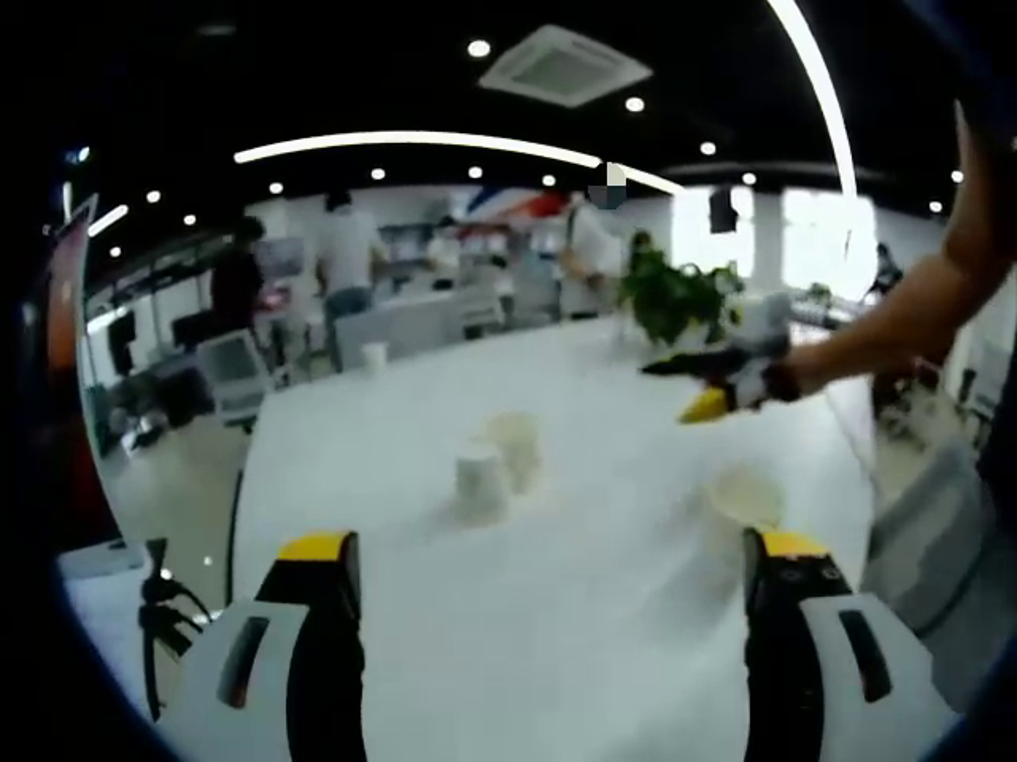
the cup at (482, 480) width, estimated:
5.6cm
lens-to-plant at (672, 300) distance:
78.7cm
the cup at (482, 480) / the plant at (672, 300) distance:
66.9cm
